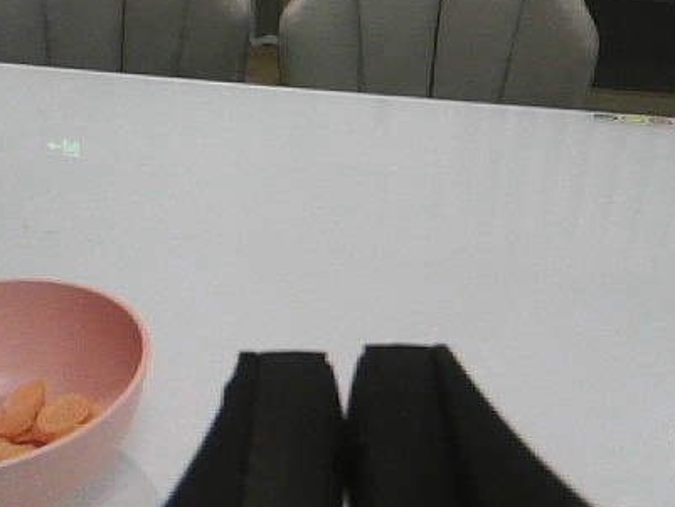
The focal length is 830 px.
(1) Compute the norm of the vector from the spot at pixel x=105, y=497 to the spot at pixel x=445, y=322. I need it in cm.
Solution: 22.1 centimetres.
(2) Compute the norm of the vector from the spot at pixel x=477, y=61 to the spot at pixel x=182, y=336. I need it in cm.
Solution: 91.4 centimetres.
(3) Compute the norm of the vector from the spot at pixel x=310, y=329 to the spot at pixel x=364, y=455. I need it in cm.
Solution: 38.5 centimetres.
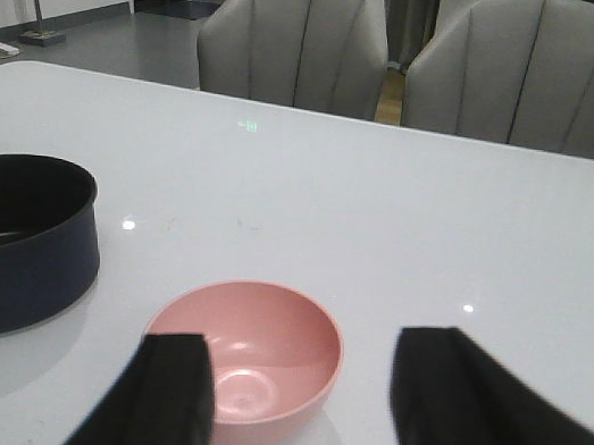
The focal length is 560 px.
(4) Compute the norm of the vector from the spot at pixel x=562, y=341 to the spot at pixel x=479, y=17. I need it in cm.
Solution: 91.0 centimetres.
(5) Compute the norm of the vector from the spot at pixel x=492, y=72 to the spot at pixel x=343, y=442. I need it in cm.
Solution: 103.7 centimetres.
(6) Compute the norm of the vector from the spot at pixel x=572, y=316 to the spot at pixel x=215, y=170. I need it in cm.
Solution: 43.9 centimetres.
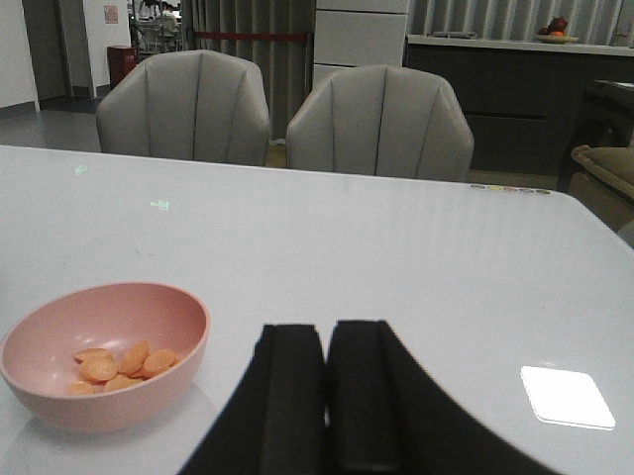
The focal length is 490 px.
(7) Compute the norm of the vector from the spot at pixel x=486, y=219 to the spot at pixel x=216, y=316. I need it in cm.
Solution: 44.9 centimetres.
(8) Compute the norm of the vector from the spot at pixel x=68, y=223 to the spot at pixel x=606, y=232. I need it in cm.
Solution: 73.9 centimetres.
(9) Compute the norm of the vector from the spot at pixel x=307, y=145 to the spot at pixel x=375, y=70. I need it in cm.
Solution: 28.3 centimetres.
